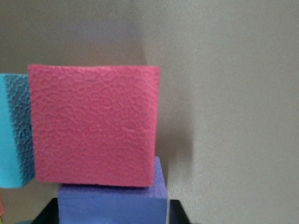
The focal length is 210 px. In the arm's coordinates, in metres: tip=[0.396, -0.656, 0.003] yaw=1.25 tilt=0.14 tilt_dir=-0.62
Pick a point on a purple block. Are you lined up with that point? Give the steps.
Purple block: pixel (111, 218)
Where the gripper would land: (116, 213)
Gap right in the image ≈ 0.003 m
Gap up in the image ≈ 0.025 m (as if seen from straight overhead; perspective puts the point's pixel below the landing spot)
Image right, in the arm's axes = (cos(yaw), sin(yaw)) = (cos(1.25), sin(1.25)) = (0.315, 0.949)
Image up, in the arm's axes = (-sin(yaw), cos(yaw)) = (-0.949, 0.315)
Move = gap right × image right + gap up × image up = 0.003 × (0.315, 0.949) + 0.025 × (-0.949, 0.315) = (-0.023, 0.011) m
New position = tip + move = (0.396, -0.656) + (-0.023, 0.011) = (0.373, -0.645) m
Length of the move = √((-0.023)² + 0.011²) = 0.025 m
Lined up (within 0.02 m)? 0.025 ≥ 0.02, so no
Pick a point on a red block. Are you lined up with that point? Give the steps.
Red block: pixel (92, 125)
Where the gripper would land: (116, 213)
Gap right in the image ≈ -0.003 m
Gap up in the image ≈ 0.079 m
Image right, in the arm's axes = (cos(yaw), sin(yaw)) = (cos(1.25), sin(1.25)) = (0.315, 0.949)
Image up, in the arm's axes = (-sin(yaw), cos(yaw)) = (-0.949, 0.315)
Move = gap right × image right + gap up × image up = -0.003 × (0.315, 0.949) + 0.079 × (-0.949, 0.315) = (-0.076, 0.022) m
New position = tip + move = (0.396, -0.656) + (-0.076, 0.022) = (0.320, -0.634) m
Length of the move = √((-0.076)² + 0.022²) = 0.079 m
Lined up (within 0.02 m)? 0.079 ≥ 0.02, so no
